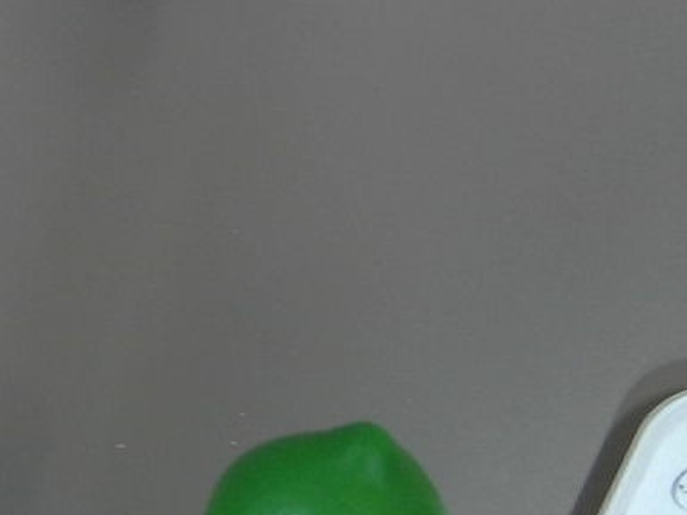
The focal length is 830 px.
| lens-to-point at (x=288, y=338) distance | 15 in. |
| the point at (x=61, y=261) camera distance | 15 in. |
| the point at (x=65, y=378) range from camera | 15 in. |
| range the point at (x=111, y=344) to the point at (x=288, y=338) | 3 in. |
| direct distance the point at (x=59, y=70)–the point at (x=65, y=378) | 6 in. |
